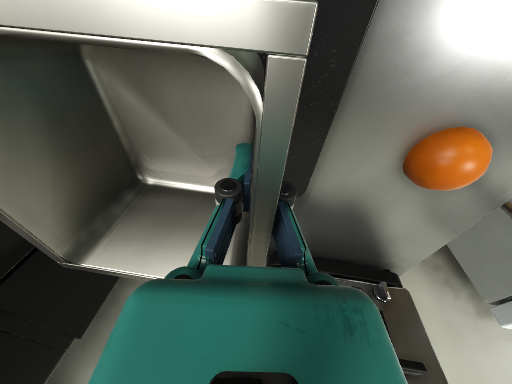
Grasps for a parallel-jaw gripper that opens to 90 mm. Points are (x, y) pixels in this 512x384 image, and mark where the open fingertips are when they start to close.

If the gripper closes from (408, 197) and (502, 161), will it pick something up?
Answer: No

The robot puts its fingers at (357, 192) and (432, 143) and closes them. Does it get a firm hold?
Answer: No

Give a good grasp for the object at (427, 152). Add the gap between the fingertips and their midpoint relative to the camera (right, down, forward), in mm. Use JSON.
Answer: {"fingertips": [[400, 183], [496, 126]], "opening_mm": 90, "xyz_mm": [203, -36, 212]}

